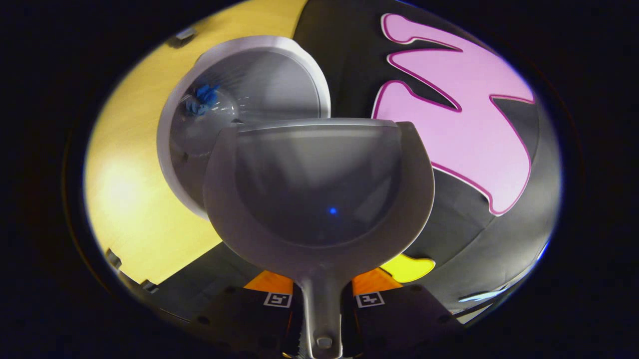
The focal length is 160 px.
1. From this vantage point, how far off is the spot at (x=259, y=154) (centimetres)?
The depth is 14.6 centimetres.
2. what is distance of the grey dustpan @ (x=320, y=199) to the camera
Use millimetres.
150 millimetres, roughly.
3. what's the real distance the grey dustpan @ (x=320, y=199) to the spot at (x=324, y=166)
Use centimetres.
Approximately 3.5 centimetres.
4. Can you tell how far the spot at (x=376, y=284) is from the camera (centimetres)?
It's about 7.3 centimetres away.
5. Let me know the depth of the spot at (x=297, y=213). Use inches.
It's 5.7 inches away.
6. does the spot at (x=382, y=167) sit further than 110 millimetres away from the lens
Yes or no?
Yes
